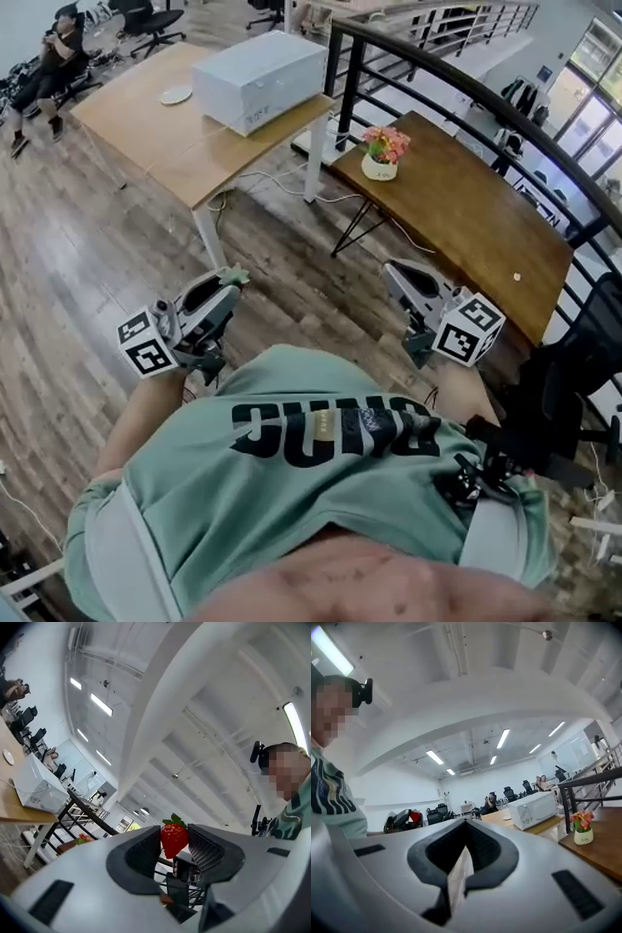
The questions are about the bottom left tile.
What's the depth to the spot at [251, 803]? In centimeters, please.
In this image, the depth of the spot at [251, 803] is roughly 222.1 cm.

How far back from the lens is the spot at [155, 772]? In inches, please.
In camera coordinates, the spot at [155, 772] has a depth of 176.6 in.

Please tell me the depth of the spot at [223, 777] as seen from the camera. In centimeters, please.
The distance between the lens and the spot at [223, 777] is 244.5 cm.

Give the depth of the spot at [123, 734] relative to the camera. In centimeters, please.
In this image, the depth of the spot at [123, 734] is roughly 396.4 cm.

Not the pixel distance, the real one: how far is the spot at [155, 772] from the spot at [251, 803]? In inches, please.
Taking depth into account, the spot at [155, 772] and the spot at [251, 803] are 168.2 in apart.

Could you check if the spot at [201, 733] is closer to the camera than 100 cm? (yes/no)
no

